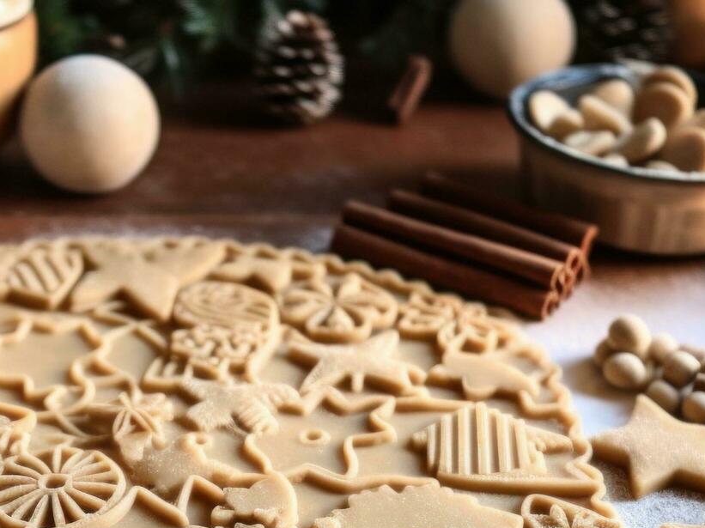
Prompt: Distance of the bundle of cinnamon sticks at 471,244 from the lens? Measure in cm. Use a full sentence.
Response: From the viewpoint of this photo, the bundle of cinnamon sticks at 471,244 is 96.5 cm away.

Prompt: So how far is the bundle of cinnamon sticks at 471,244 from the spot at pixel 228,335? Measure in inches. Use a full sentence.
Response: Between the bundle of cinnamon sticks at 471,244 and the spot at pixel 228,335, the distance is 5.3 in.

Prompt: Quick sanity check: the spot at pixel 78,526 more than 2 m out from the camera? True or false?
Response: false

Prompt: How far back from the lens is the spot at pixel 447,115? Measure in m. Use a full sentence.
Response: Measured from the camera, the spot at pixel 447,115 is 1.172 m away.

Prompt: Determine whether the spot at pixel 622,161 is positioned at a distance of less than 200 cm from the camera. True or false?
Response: true

